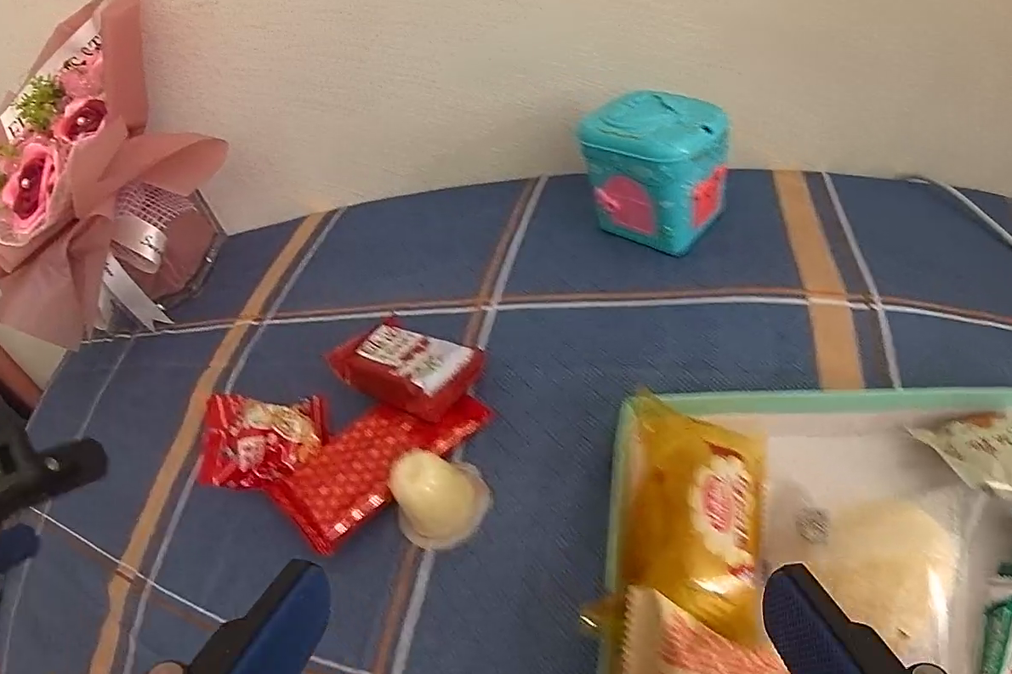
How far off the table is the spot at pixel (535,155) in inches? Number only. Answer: 0.7
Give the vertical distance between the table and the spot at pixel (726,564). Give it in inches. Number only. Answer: 1.9
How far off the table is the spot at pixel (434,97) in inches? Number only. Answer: 3.4
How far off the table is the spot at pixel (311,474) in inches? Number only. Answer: 0.8
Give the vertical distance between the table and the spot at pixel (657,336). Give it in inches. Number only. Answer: 0.0
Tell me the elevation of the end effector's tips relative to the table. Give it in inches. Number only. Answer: 3.9
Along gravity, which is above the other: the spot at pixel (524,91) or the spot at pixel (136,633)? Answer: spot at pixel (524,91)
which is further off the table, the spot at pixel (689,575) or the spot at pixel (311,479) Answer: spot at pixel (689,575)
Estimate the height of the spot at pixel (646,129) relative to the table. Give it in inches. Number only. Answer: 3.2
